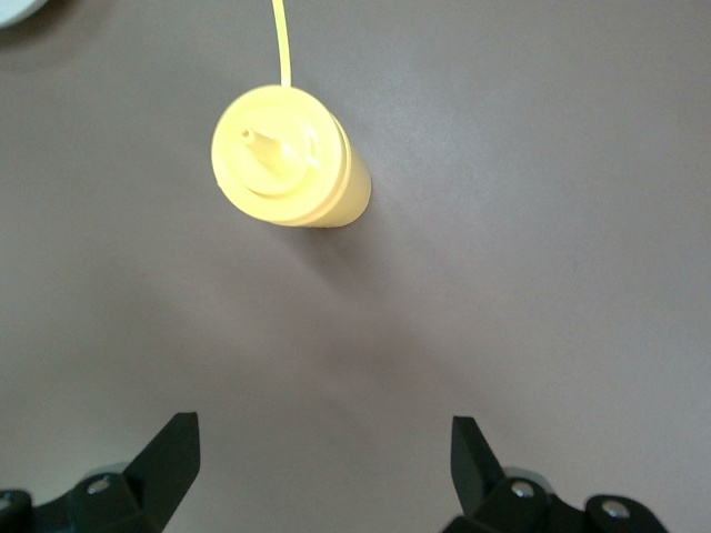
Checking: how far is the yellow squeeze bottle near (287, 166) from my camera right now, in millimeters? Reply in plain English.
Roughly 185 millimeters from the viewpoint.
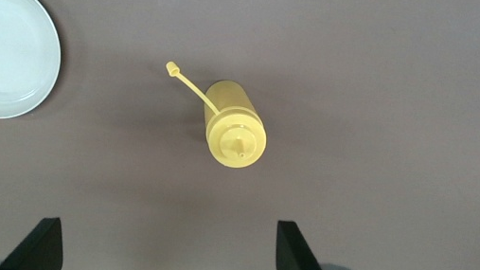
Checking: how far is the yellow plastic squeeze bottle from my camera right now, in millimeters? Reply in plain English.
Roughly 377 millimeters from the viewpoint.
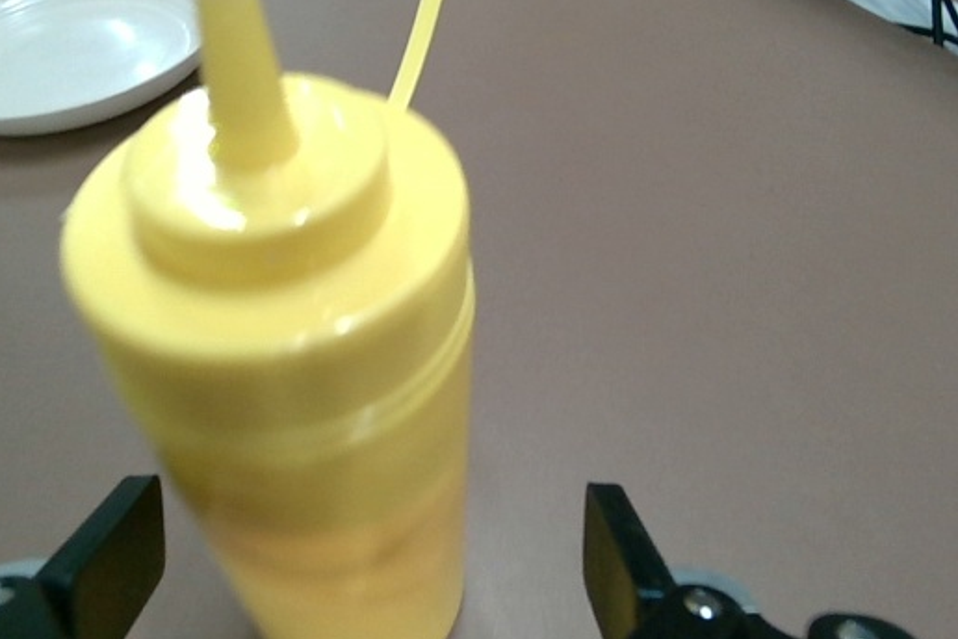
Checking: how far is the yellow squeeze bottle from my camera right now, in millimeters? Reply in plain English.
Roughly 89 millimeters from the viewpoint.
